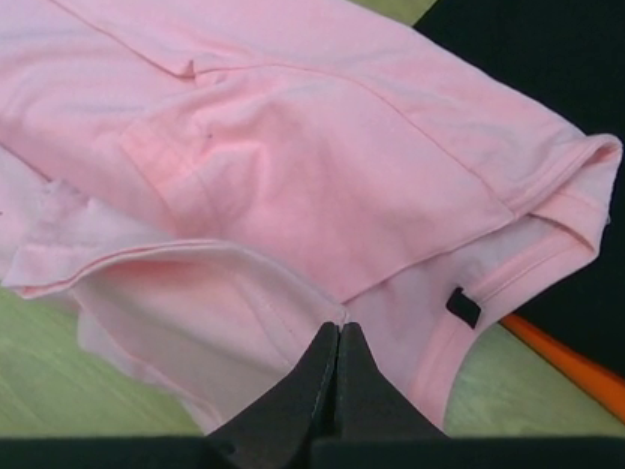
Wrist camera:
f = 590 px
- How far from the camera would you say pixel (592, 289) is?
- Estimated at 28.3 centimeters.
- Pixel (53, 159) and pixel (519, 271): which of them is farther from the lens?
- Probably pixel (53, 159).
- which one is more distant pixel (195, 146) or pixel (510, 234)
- That's pixel (195, 146).
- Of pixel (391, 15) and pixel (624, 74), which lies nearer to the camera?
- Pixel (624, 74) is nearer.
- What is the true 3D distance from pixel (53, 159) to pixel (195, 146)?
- Somewhere around 8.6 centimeters.
